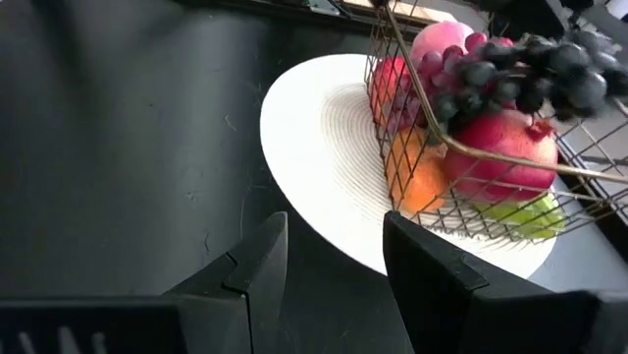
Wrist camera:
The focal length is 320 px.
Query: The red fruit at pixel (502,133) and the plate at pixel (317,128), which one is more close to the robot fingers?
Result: The red fruit
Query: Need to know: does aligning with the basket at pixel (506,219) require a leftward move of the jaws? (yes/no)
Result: No
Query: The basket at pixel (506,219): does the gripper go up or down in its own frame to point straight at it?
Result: Down
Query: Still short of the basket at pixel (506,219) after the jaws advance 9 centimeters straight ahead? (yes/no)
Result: Yes
